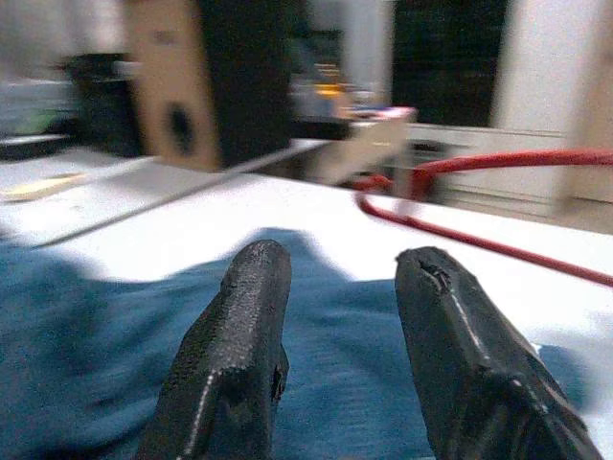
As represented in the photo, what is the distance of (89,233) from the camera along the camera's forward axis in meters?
0.549

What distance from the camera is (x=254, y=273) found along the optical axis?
7.9cm

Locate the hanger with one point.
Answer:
[460, 163]

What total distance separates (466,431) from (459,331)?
16 millimetres

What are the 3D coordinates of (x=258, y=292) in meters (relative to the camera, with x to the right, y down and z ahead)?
(-0.010, 0.011, 0.072)

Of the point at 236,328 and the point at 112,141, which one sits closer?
the point at 236,328

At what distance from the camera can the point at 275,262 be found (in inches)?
3.42

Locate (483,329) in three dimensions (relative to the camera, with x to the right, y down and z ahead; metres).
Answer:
(0.028, 0.016, 0.064)

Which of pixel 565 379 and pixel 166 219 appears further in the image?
pixel 166 219

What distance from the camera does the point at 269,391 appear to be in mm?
66

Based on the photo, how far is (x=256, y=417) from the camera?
6.2 centimetres

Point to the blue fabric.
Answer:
(97,364)

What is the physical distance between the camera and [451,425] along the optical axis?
6.5cm

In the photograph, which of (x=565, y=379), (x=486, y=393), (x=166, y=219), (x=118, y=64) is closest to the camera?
(x=486, y=393)

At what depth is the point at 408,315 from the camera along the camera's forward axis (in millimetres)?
89

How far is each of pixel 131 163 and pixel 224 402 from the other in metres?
0.945

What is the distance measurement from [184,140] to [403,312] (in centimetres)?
80.2

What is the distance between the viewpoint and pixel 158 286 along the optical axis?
0.269 meters
